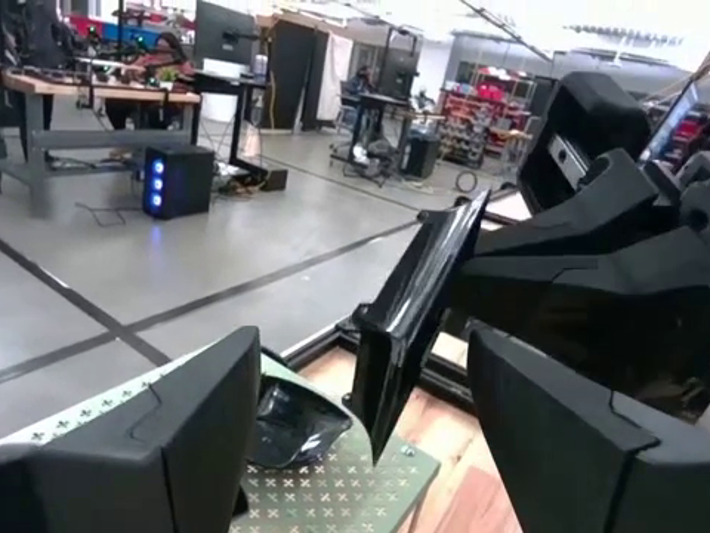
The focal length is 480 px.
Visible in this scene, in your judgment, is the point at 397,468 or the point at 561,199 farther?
the point at 397,468

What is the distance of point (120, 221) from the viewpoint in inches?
127.47

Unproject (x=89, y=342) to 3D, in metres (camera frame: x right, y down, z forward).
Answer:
(-1.132, 0.325, 1.973)

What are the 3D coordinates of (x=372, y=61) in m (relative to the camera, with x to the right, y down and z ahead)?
(0.179, -2.223, 5.222)

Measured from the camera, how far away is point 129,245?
2.923 meters

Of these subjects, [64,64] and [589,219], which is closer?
[589,219]

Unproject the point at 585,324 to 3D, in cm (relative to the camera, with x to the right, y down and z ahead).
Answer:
(7.4, 1.9, 15.8)

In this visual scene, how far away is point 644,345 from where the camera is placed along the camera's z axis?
0.485ft

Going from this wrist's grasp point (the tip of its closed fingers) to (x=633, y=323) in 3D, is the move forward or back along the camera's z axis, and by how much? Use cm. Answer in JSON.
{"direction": "forward", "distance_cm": 4.0}

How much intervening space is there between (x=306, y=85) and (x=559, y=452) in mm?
5663

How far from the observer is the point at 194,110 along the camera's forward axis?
3499 mm

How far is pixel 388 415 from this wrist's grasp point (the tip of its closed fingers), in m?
0.025

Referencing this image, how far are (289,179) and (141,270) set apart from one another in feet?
8.512

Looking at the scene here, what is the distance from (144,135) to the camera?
330.3 centimetres

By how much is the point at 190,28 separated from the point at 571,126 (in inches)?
159.39

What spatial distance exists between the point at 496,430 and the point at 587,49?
5.863 metres

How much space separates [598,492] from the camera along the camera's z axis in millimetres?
66

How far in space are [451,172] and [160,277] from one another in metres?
3.986

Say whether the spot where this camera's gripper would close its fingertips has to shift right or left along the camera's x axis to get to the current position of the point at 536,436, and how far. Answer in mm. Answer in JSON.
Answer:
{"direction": "right", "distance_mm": 26}

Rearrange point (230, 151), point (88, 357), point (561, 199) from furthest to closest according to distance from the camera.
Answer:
1. point (230, 151)
2. point (88, 357)
3. point (561, 199)

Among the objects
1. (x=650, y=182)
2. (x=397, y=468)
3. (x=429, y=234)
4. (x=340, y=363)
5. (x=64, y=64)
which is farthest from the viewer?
(x=64, y=64)

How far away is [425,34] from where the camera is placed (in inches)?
206.23

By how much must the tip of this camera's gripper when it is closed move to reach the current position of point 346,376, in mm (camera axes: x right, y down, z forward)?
(-16, 132, 550)

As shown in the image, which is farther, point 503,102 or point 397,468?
point 503,102

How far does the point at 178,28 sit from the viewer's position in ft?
11.686

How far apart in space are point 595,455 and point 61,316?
97.31 inches

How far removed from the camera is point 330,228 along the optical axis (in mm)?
3991
